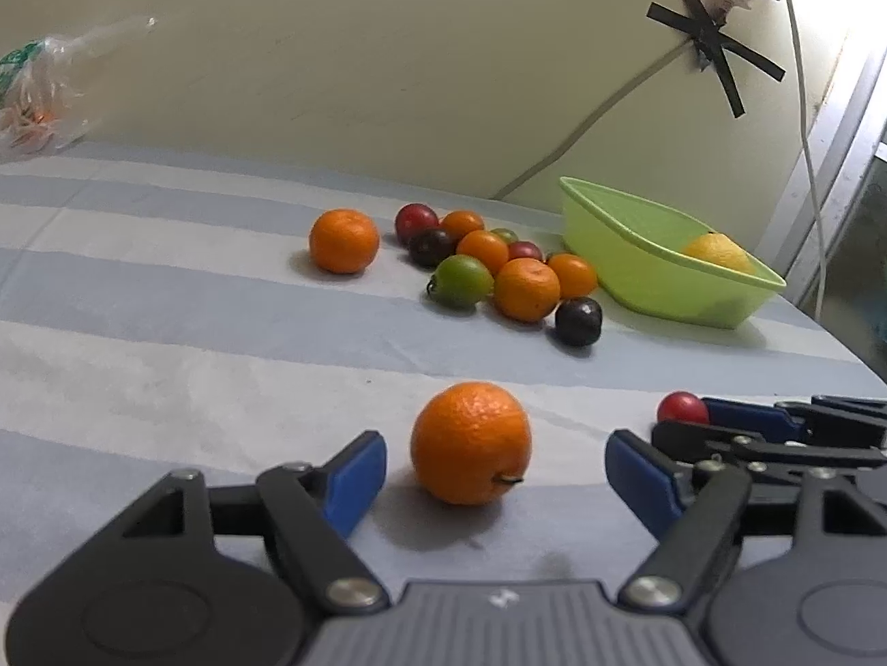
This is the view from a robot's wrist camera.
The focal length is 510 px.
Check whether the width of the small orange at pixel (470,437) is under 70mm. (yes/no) yes
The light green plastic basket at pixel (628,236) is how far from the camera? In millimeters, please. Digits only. 337
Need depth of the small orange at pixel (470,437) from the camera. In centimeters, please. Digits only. 14.4
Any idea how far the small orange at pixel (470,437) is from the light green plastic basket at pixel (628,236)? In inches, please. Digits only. 9.2
